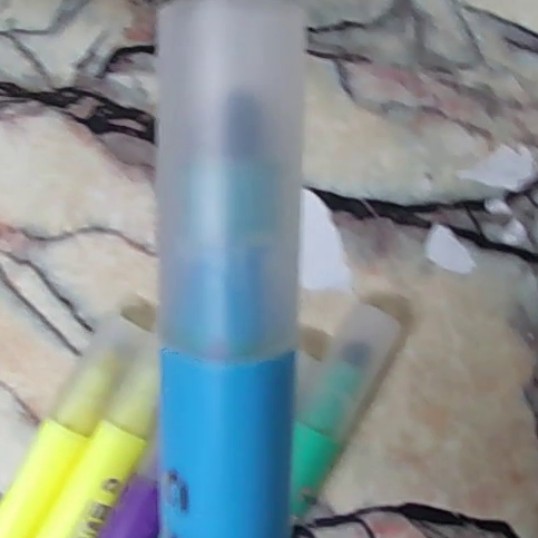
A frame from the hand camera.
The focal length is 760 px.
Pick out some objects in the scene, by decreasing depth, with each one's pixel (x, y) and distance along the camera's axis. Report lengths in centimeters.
1. white paper scrap: [324, 265], 21.1 cm
2. clear plastic cap: [117, 343], 20.9 cm
3. white paper scrap: [508, 168], 20.5 cm
4. white paper scrap: [442, 247], 20.4 cm
5. clear plastic cap: [133, 407], 20.0 cm
6. clear plastic cap: [361, 349], 19.2 cm

